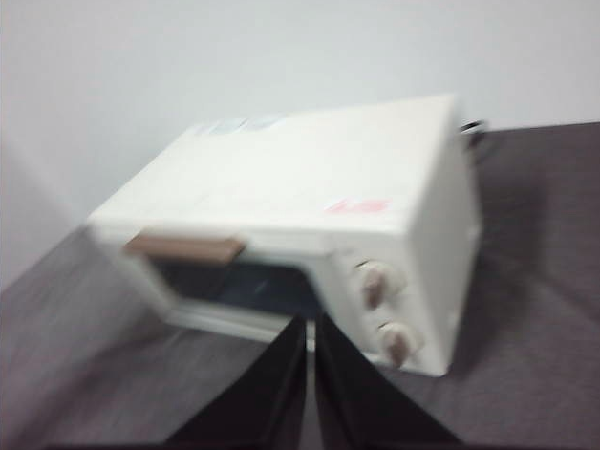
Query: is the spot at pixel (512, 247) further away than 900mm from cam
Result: no
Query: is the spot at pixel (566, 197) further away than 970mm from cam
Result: no
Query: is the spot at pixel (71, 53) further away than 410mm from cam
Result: yes
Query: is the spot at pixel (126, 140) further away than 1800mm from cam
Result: no
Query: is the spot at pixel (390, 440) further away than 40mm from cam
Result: yes
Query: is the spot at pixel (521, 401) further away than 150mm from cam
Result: yes
